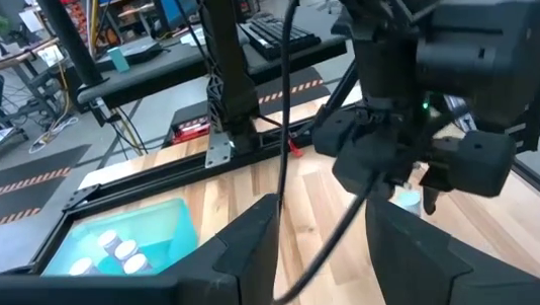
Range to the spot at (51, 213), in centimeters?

about 240.6 cm

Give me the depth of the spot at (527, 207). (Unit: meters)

about 0.364 m

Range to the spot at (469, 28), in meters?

about 0.192 m

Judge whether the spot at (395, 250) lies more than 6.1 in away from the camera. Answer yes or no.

no

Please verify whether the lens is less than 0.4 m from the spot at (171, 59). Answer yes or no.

no

